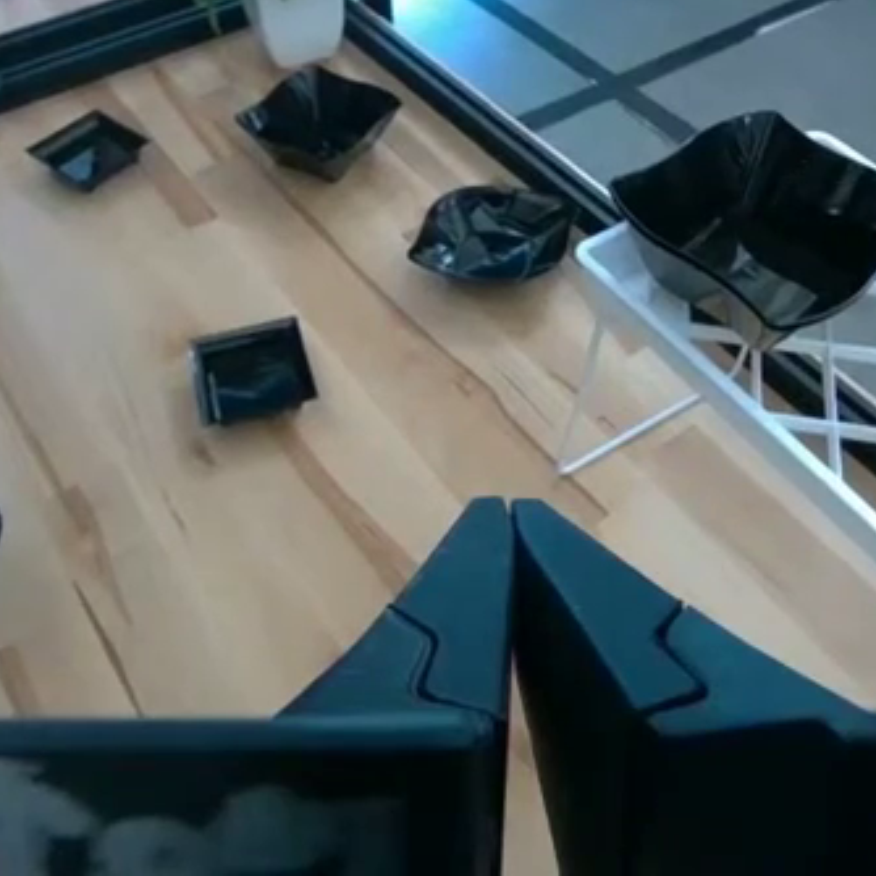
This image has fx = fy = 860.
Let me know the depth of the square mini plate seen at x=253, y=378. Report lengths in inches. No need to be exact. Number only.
18

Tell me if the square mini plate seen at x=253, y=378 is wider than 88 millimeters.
No.

